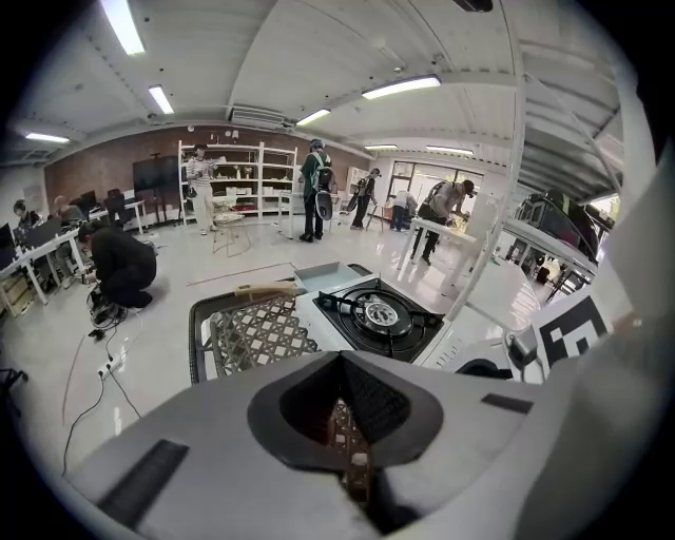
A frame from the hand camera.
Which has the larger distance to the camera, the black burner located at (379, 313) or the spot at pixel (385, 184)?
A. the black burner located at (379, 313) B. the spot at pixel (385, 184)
B
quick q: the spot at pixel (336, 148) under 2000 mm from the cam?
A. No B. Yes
A
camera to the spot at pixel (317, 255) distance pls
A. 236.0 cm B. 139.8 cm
A
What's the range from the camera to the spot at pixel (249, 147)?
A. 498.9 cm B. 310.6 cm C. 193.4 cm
B
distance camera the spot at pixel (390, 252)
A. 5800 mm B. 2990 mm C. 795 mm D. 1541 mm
B
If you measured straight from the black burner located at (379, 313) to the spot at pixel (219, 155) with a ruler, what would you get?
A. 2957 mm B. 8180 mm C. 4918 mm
C
